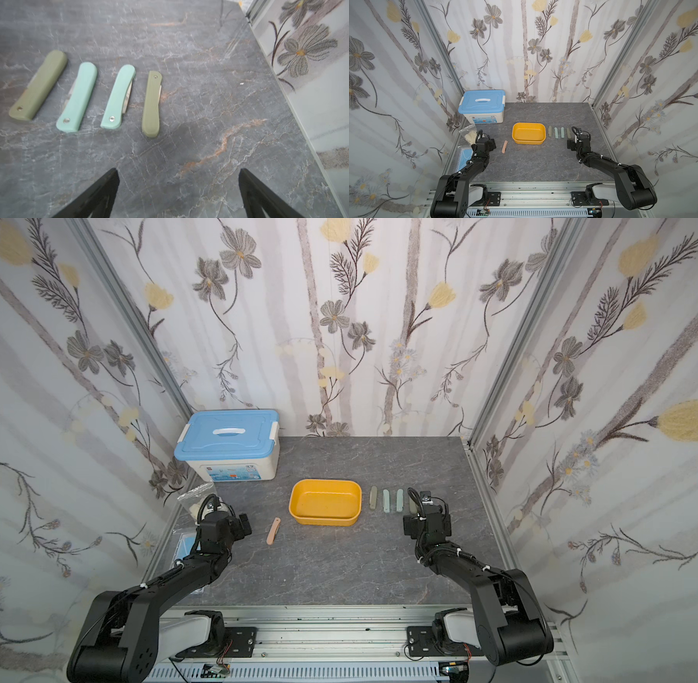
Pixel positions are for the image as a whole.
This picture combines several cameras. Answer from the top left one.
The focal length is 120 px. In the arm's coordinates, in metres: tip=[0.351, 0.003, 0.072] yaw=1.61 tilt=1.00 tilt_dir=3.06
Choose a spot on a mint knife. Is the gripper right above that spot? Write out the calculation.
Mint knife: pixel (77, 97)
Spot straight below the gripper: (167, 177)
Error right in the picture ≈ -0.127 m
Error up in the picture ≈ 0.086 m
Picture right, in the arm's axes = (cos(yaw), sin(yaw)) = (cos(1.61), sin(1.61)) = (-0.039, 0.999)
Picture up, in the arm's axes = (-sin(yaw), cos(yaw)) = (-0.999, -0.039)
Move = error right × picture right + error up × picture up = -0.127 × (-0.039, 0.999) + 0.086 × (-0.999, -0.039) = (-0.081, -0.130) m
New position = tip + move = (0.351, 0.003) + (-0.081, -0.130) = (0.270, -0.127) m
Distance to move = √((-0.081)² + (-0.130)²) = 0.153 m
Lined up (within 0.02 m)? 0.153 ≥ 0.02, so no
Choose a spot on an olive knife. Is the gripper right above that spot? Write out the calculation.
Olive knife: pixel (38, 85)
Spot straight below the gripper: (167, 177)
Error right in the picture ≈ -0.181 m
Error up in the picture ≈ 0.099 m
Picture right, in the arm's axes = (cos(yaw), sin(yaw)) = (cos(1.61), sin(1.61)) = (-0.039, 0.999)
Picture up, in the arm's axes = (-sin(yaw), cos(yaw)) = (-0.999, -0.039)
Move = error right × picture right + error up × picture up = -0.181 × (-0.039, 0.999) + 0.099 × (-0.999, -0.039) = (-0.092, -0.185) m
New position = tip + move = (0.351, 0.003) + (-0.092, -0.185) = (0.259, -0.182) m
Distance to move = √((-0.092)² + (-0.185)²) = 0.207 m
Lined up (within 0.02 m)? 0.207 ≥ 0.02, so no
